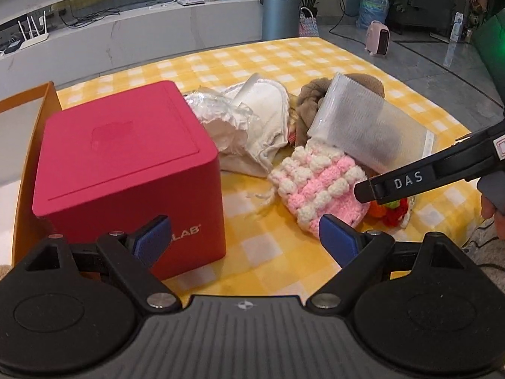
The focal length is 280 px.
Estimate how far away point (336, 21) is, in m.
2.276
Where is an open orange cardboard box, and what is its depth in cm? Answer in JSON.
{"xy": [32, 111], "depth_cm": 25.5}
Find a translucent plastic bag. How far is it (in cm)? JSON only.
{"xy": [363, 130], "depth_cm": 26.8}
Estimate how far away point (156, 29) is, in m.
1.496
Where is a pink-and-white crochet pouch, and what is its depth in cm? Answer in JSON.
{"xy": [318, 186], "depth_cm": 24.1}
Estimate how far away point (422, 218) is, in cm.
25.3
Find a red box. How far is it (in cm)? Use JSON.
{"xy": [123, 172], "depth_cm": 14.5}
